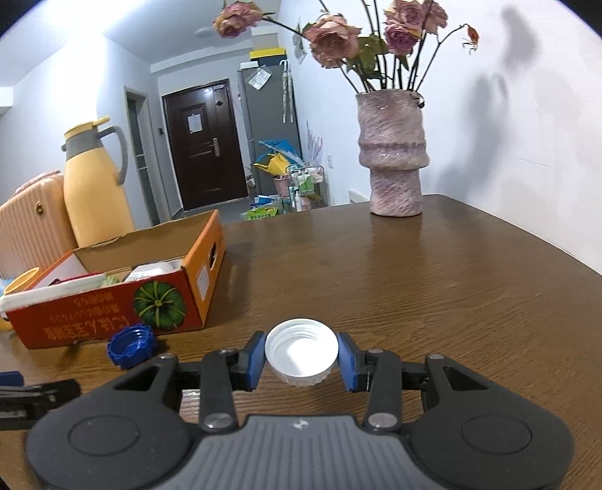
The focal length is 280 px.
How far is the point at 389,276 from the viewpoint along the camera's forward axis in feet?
1.039

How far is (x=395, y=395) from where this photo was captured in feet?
0.222

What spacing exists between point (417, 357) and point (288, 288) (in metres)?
0.170

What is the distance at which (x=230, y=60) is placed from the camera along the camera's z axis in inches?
133.39

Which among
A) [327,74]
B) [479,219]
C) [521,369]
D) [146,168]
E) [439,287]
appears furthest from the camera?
[146,168]

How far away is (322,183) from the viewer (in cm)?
194.9

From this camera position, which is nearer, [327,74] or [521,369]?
[521,369]

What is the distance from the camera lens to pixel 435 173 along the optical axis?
0.654m

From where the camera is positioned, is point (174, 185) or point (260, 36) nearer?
point (260, 36)

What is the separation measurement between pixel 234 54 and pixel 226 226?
4.428 m

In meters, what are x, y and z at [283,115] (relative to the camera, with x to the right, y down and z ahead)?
(-0.189, -1.636, 2.602)

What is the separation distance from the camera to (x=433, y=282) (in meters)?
0.290

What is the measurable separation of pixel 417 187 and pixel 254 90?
270.3 centimetres

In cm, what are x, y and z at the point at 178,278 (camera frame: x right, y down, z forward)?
(-11.3, 0.5, 24.0)

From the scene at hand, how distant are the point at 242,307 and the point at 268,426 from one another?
254 mm

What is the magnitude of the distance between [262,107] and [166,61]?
2.413m

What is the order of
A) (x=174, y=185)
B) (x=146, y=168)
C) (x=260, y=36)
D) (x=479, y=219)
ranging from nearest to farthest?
(x=479, y=219), (x=260, y=36), (x=146, y=168), (x=174, y=185)

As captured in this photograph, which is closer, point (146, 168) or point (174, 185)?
point (146, 168)

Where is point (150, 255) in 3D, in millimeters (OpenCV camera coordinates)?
(-271, -30, 449)

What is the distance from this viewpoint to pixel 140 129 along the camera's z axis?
123.27 inches

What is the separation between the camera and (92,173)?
15.74 inches

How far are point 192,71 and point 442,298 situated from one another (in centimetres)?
488.1

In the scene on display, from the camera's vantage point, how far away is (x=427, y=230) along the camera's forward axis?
431 millimetres
